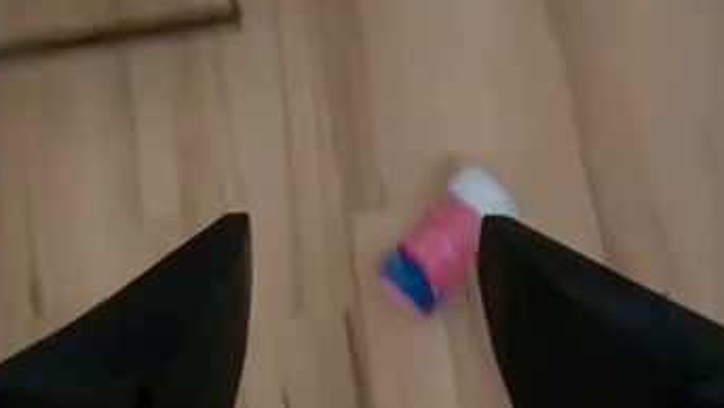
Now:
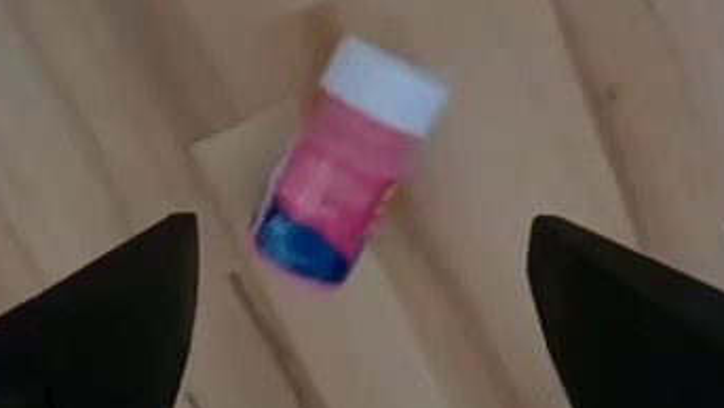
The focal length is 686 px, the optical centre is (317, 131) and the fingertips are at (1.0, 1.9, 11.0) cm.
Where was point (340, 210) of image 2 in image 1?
[441, 261]
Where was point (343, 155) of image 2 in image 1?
[449, 227]
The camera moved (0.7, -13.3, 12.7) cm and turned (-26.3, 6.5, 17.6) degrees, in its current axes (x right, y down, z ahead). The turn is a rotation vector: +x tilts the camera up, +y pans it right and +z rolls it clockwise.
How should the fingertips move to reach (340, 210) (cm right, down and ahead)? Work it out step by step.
In image 1: (441, 261)
Lens distortion: small
Without the rotation = (441, 261) rotated by (26.3, -6.5, -17.6) degrees = (349, -88)
Shift in y = -88 - 210 = -298 px
Pixels from centre = -88 - 131 = -219 px
Depth = (focal length * move down - pixels from centre * move ahead) / shift = (686 * (-13.3) - (-219) * 12.7) / (-298) = (-9123.8 - (-2781.3)) / (-298) = -6342.5 / (-298) = 21.3 cm
Right of the camera = (x - centre x) * depth / focal length = (340 - 317) * 21.3 / 686 = 0.7 cm
Down from the camera = (y - centre y) * depth / focal length = (210 - 131) * 21.3 / 686 = 2.5 cm
Offset = (right, down, depth) - fingertips = (0.7, 2.5, 21.3) - (1.0, 1.9, 11.0) = (-0.3, 0.6, 10.3) cm
Is that point where the fingertips would close? no
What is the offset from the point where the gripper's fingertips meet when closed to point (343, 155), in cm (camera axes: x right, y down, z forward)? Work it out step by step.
In image 1: (449, 227)
Lens distortion: small
Without the rotation = (449, 227) rotated by (26.3, -6.5, -17.6) degrees = (348, -126)
Shift in y = -126 - 155 = -281 px
Pixels from centre = -126 - 131 = -257 px
Depth = (focal length * move down - pixels from centre * move ahead) / shift = (686 * (-13.3) - (-257) * 12.7) / (-281) = (-9123.8 - (-3263.9)) / (-281) = -5859.9 / (-281) = 20.9 cm
Right of the camera = (x - centre x) * depth / focal length = (343 - 317) * 20.9 / 686 = 0.8 cm
Down from the camera = (y - centre y) * depth / focal length = (155 - 131) * 20.9 / 686 = 0.7 cm
Offset = (right, down, depth) - fingertips = (0.8, 0.7, 20.9) - (1.0, 1.9, 11.0) = (-0.2, -1.2, 9.9) cm
Is that point where the fingertips would close? no
